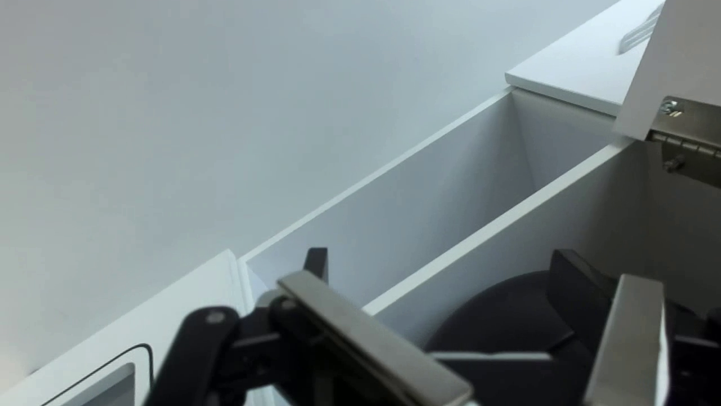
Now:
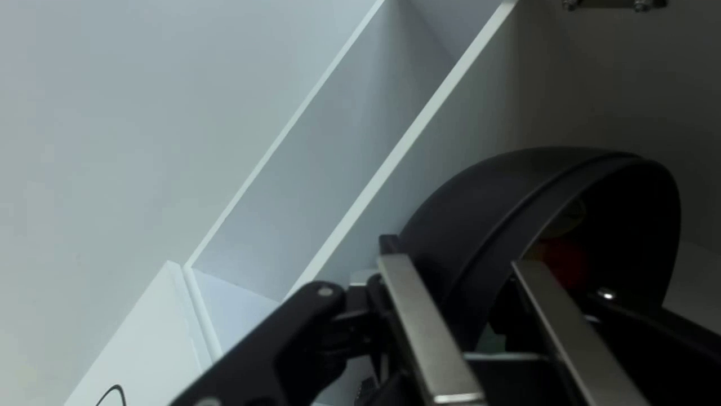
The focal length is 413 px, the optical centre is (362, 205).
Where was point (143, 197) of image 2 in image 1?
[222, 185]
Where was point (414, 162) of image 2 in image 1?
[494, 246]
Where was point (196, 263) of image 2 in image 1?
[251, 260]
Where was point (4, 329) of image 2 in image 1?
[53, 254]
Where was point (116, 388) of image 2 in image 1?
[144, 346]
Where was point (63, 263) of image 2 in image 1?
[130, 216]
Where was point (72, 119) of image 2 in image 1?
[200, 100]
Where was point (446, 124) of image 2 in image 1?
[531, 225]
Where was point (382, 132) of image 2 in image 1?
[449, 207]
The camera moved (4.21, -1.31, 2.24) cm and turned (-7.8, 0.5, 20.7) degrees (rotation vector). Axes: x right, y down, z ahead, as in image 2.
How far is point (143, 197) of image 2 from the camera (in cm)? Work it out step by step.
Match in image 1: (222, 185)
Lens distortion: small
Corrected for the turn = (222, 185) rotated by (7.8, -0.5, -20.7) degrees = (209, 181)
Shift in x = 209 - 143 = 66 px
Pixels from centre = 209 - 362 = -153 px
Depth = (focal length * move right - pixels from centre * move ahead) / shift = (413 * 4.21 - (-153) * 2.24) / 66 = (1738.73 - (-342.72)) / 66 = 2081.45 / 66 = 31.5 cm
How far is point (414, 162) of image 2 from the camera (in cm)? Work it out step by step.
Match in image 1: (494, 246)
Lens distortion: small
Corrected for the turn = (494, 246) rotated by (7.8, -0.5, -20.7) degrees = (486, 142)
Shift in x = 486 - 414 = 72 px
Pixels from centre = 486 - 362 = 124 px
Depth = (focal length * move right - pixels from centre * move ahead) / shift = (413 * 4.21 - 124 * 2.24) / 72 = (1738.73 - 277.76) / 72 = 1460.97 / 72 = 20.3 cm
